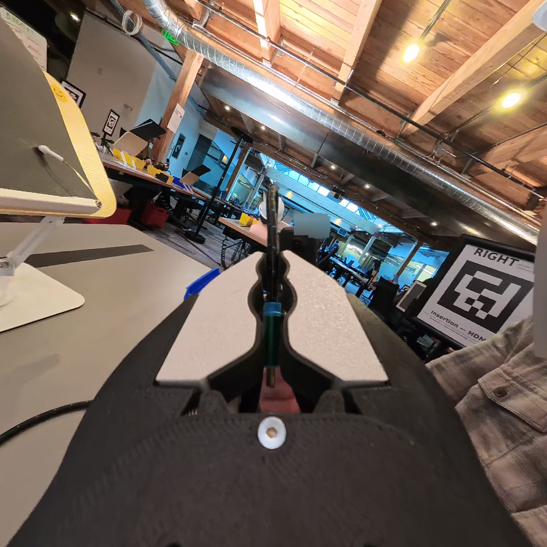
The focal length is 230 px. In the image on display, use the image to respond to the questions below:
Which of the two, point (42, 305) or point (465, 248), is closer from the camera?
point (42, 305)

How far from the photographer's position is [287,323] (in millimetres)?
80

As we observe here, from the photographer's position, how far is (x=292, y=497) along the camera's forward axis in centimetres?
4.1

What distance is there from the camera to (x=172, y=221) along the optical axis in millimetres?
4458

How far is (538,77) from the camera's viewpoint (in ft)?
7.543

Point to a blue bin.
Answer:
[204,281]

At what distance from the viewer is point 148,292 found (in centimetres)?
54.5

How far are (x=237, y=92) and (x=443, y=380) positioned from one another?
519.9cm

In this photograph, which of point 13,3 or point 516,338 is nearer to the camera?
point 516,338

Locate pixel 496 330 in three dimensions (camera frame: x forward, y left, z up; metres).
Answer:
(0.589, -0.572, -0.147)

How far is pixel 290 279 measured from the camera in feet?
0.334

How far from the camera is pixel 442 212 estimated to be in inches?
169.59

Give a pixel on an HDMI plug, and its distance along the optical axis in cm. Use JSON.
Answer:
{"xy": [271, 337], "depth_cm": 12.1}

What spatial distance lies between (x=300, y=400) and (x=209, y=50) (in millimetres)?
4861

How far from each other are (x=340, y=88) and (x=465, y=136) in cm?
202.1

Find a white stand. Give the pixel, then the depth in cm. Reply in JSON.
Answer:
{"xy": [29, 298], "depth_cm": 35.9}

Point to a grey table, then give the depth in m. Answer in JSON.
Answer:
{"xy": [103, 310], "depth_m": 0.420}

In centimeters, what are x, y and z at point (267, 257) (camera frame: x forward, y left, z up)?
(13.2, 0.3, 0.9)

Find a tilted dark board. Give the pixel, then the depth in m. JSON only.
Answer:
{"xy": [29, 133], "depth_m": 0.314}

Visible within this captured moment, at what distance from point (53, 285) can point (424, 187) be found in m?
5.143

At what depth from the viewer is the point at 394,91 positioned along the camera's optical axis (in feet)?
11.126

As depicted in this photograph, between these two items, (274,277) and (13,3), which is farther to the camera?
(13,3)
